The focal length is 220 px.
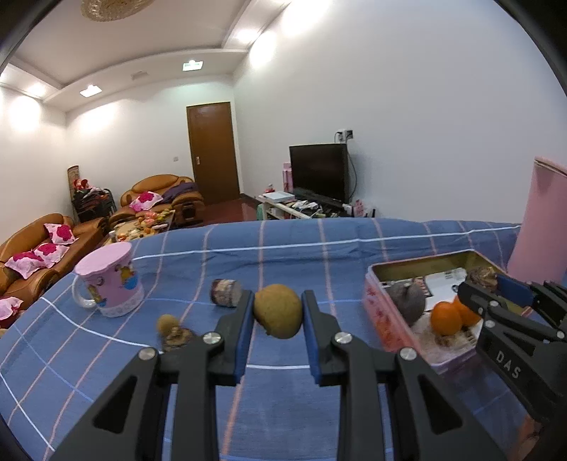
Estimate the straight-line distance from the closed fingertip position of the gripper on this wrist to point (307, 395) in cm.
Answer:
9.6

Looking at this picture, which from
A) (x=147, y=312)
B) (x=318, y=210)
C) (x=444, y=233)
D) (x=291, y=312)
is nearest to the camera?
(x=291, y=312)

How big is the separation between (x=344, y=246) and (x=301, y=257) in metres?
0.064

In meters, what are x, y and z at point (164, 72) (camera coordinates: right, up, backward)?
(-2.050, 3.112, -2.658)

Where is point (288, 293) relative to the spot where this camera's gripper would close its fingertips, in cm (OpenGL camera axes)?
(0.6, 0.9, 2.2)

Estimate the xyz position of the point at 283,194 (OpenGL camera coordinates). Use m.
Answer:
(0.071, 0.494, -2.228)

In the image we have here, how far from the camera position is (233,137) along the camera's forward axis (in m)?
4.024

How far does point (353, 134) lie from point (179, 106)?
360.3 centimetres

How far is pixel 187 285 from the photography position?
1.001ft

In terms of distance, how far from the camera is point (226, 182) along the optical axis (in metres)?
4.294

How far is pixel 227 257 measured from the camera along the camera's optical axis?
1.045ft

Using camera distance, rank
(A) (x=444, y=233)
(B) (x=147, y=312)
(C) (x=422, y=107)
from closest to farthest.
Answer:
(B) (x=147, y=312) → (A) (x=444, y=233) → (C) (x=422, y=107)

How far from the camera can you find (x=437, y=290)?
0.232m

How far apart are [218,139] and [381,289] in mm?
4460

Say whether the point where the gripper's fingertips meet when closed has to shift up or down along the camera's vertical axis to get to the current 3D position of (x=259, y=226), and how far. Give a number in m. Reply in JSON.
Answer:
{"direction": "up", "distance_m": 0.060}

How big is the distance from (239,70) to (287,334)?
4.551 metres

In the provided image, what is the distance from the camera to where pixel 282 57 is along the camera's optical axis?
6.098 ft

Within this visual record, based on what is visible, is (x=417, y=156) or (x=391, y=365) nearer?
(x=391, y=365)

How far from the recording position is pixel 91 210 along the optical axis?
267.6 cm

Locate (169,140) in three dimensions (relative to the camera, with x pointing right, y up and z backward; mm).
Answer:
(-2056, 1949, -3469)

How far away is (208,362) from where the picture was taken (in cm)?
6.4

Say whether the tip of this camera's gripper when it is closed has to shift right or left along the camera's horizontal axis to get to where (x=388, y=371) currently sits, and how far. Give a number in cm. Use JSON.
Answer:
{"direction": "right", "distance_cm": 4.0}

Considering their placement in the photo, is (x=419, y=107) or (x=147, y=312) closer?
(x=147, y=312)

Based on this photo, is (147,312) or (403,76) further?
(403,76)

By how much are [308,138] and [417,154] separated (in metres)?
1.214

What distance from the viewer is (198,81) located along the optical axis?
10.752ft

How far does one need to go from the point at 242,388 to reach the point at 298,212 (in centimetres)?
166.1
